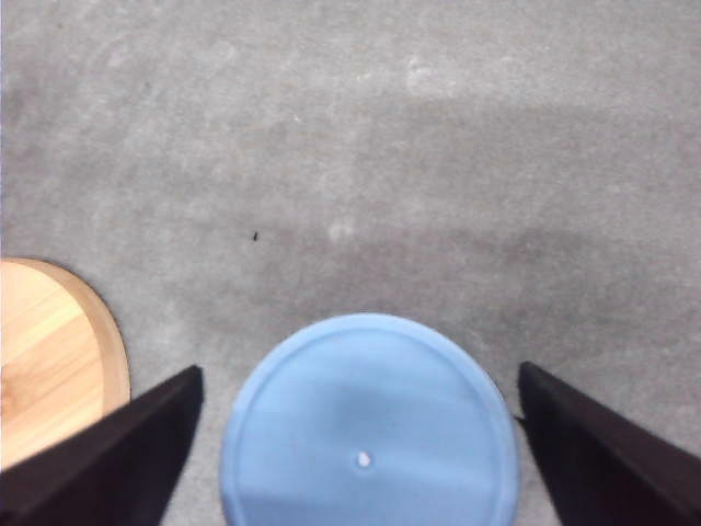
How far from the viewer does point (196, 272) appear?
0.751ft

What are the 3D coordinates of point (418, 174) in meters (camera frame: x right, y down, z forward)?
(0.027, -0.040, 0.227)

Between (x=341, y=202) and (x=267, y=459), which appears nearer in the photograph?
(x=267, y=459)

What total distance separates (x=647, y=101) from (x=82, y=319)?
0.267 m

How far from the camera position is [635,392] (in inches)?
7.33

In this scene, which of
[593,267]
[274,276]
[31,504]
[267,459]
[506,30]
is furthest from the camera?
[506,30]

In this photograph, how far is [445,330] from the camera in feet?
0.668

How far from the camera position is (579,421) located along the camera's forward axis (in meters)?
0.095

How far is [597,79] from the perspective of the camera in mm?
228

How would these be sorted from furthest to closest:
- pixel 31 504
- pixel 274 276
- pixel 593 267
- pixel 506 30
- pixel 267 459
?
pixel 506 30, pixel 274 276, pixel 593 267, pixel 267 459, pixel 31 504

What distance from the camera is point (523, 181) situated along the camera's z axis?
0.218 meters

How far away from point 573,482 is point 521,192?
5.59 inches

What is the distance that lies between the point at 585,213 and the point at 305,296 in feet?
0.409

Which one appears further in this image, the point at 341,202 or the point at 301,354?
the point at 341,202

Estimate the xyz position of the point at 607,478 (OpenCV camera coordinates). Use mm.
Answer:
(43, 38, 87)

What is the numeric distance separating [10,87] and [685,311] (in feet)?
1.175

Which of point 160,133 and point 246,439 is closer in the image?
point 246,439

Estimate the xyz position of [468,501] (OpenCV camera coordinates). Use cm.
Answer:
(1.9, 4.2, 8.7)

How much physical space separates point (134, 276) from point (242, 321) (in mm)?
59

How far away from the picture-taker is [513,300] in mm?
203

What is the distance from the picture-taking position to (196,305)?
224 mm

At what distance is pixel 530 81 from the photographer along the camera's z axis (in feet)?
0.763

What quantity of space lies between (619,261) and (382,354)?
0.481 feet
